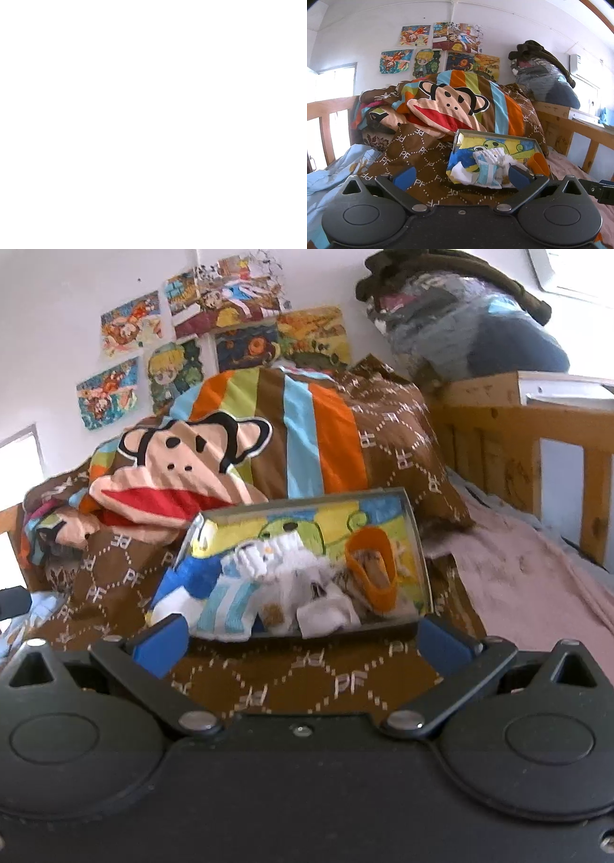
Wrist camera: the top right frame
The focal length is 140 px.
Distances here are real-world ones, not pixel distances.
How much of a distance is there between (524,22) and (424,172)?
183.9cm

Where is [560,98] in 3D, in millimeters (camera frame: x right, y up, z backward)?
(762, 250, -899)

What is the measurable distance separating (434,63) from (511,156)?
1.200 metres

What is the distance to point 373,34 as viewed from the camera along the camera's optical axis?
3.818 ft

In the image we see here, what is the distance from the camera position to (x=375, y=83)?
1320mm

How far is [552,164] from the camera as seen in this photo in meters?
0.551

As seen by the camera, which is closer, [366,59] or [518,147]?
[518,147]

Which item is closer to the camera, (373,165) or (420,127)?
(373,165)

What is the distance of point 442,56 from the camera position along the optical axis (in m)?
1.285

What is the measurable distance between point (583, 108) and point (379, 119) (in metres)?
2.381

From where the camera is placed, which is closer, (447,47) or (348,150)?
(348,150)

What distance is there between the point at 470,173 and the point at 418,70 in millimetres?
1231

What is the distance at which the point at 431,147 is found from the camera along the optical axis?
1.764 feet

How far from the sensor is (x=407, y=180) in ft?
0.367

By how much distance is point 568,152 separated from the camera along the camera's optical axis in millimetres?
638

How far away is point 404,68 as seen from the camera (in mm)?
1296

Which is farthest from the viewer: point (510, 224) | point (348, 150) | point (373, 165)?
point (348, 150)

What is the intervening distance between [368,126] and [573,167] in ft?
3.084

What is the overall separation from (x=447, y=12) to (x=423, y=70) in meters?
0.746

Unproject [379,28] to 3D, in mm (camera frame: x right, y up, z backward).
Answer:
(-966, 1194, -1154)

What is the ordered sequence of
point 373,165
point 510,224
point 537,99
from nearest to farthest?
point 510,224
point 373,165
point 537,99

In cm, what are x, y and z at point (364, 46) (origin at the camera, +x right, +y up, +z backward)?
(-118.2, 101.7, -118.8)

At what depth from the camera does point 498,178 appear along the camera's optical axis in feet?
1.414
